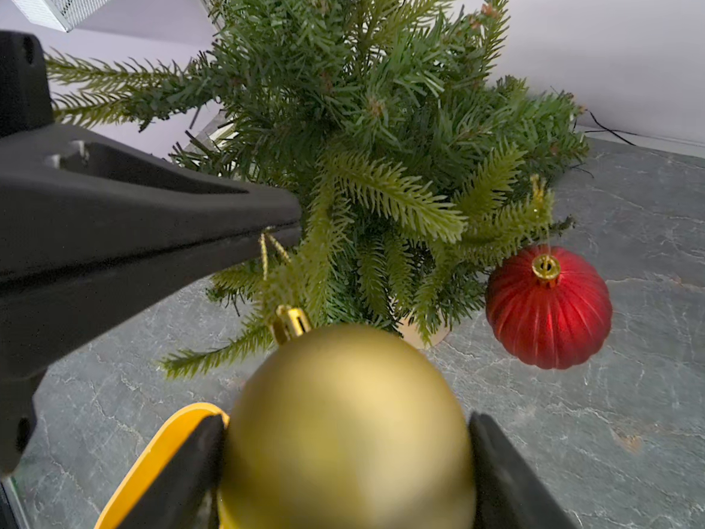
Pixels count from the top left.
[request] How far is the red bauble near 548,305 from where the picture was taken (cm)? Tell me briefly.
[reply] 17.9 cm from the camera.
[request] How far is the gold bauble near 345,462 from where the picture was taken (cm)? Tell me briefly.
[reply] 7.1 cm from the camera.
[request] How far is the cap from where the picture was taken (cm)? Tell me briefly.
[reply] 9.7 cm from the camera.
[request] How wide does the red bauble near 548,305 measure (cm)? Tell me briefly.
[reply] Probably around 5.3 cm.
